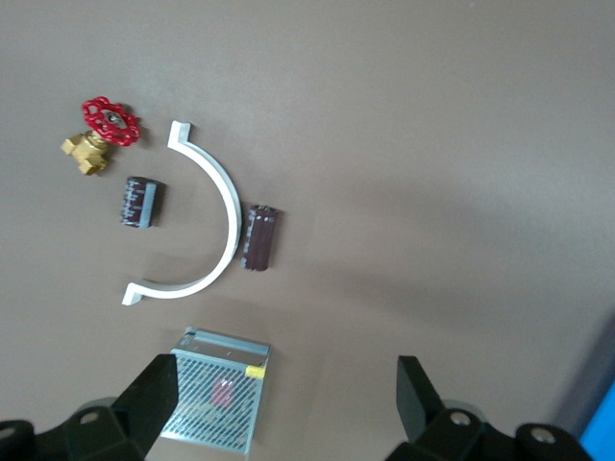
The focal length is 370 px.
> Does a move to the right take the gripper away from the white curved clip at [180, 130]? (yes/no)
Yes
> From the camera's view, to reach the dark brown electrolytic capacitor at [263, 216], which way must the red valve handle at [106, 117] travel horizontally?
Right
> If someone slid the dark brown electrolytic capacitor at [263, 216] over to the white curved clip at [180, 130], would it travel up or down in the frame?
Up
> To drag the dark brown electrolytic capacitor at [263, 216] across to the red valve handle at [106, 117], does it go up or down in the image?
Up
